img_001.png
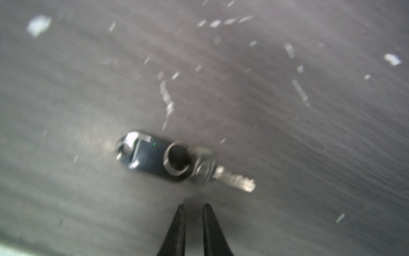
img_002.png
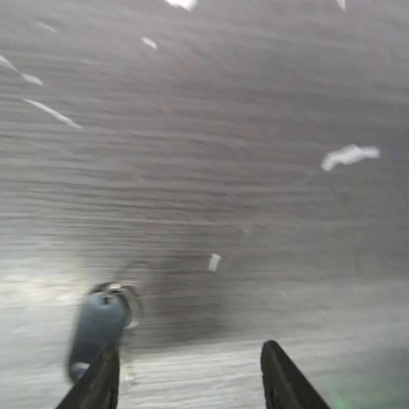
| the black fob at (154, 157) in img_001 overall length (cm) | 4.9 |
